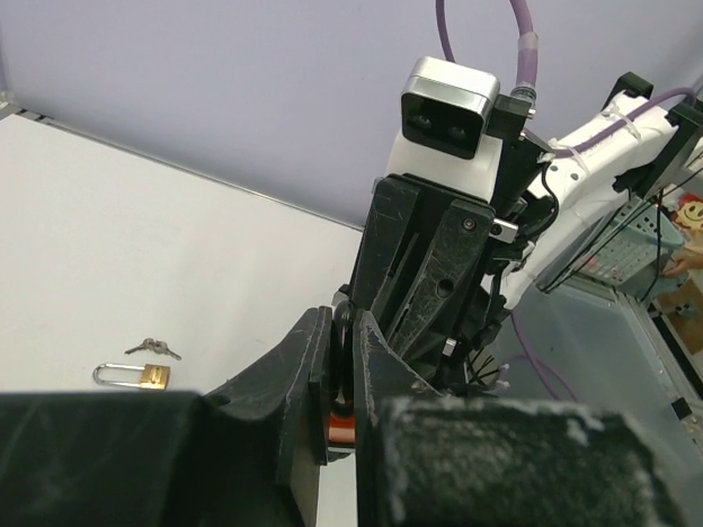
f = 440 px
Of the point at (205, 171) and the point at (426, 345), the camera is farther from the point at (205, 171).
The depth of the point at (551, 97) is 68 cm.
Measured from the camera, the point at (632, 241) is 97 cm away.
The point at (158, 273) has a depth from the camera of 59 cm.
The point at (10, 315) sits 47 cm from the camera.
